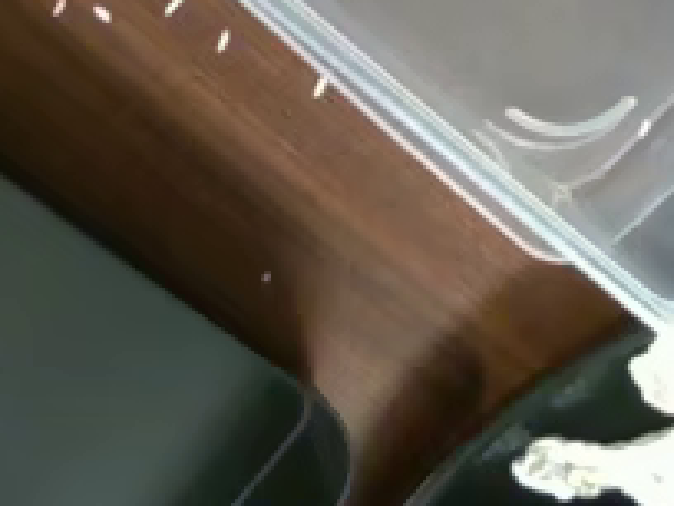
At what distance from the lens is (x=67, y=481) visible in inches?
13.33

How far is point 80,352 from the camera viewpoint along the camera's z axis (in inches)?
12.90

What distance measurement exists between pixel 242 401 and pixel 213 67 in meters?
0.103

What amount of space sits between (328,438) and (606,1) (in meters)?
0.156

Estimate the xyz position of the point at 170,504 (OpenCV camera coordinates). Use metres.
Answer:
(-0.053, 0.079, 0.344)

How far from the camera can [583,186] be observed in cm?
32.2

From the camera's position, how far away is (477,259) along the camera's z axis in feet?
1.087

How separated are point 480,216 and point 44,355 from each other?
13.9 cm

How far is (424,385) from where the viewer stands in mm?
341

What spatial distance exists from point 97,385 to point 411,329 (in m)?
0.098

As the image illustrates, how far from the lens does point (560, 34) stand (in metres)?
0.312

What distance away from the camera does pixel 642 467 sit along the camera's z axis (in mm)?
328

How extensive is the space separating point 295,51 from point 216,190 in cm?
4.7

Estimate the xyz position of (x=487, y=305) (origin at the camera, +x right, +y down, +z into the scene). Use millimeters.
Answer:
(47, 16, 336)

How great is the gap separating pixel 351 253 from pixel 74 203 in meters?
0.084

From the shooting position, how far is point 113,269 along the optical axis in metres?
0.321

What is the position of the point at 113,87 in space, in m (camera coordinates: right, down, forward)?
(-0.064, -0.048, 0.308)

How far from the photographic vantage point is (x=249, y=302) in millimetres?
329
